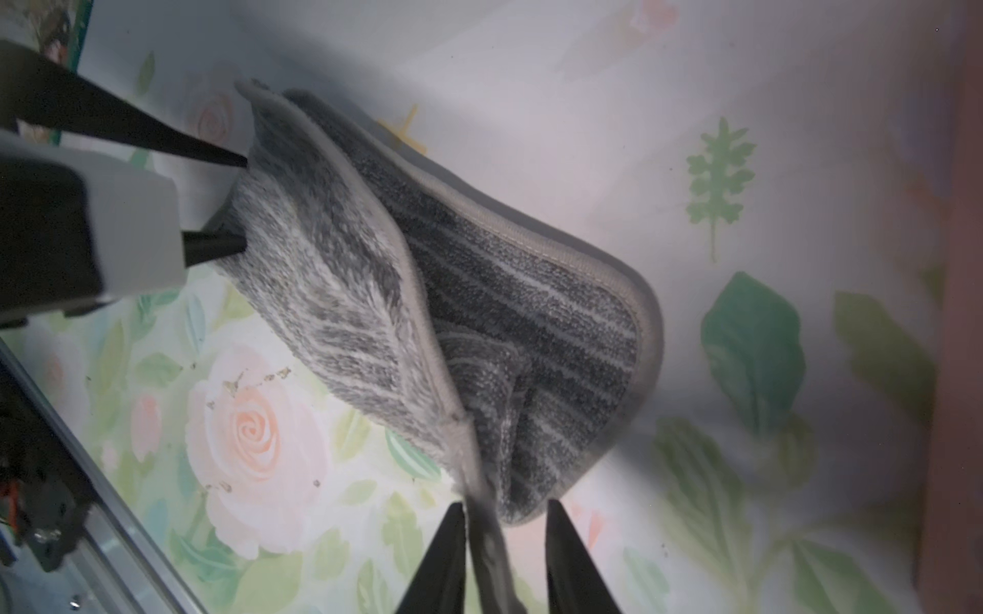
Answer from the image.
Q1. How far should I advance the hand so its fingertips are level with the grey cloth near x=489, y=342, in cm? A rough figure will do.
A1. Roughly 6 cm

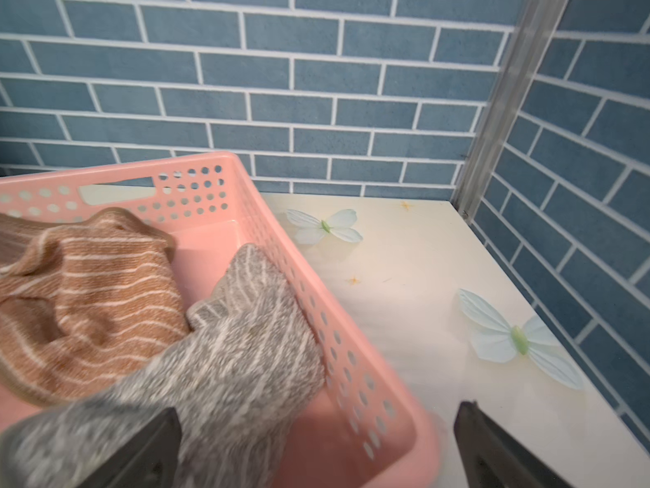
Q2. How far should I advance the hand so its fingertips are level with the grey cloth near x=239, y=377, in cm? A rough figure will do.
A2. Roughly 4 cm

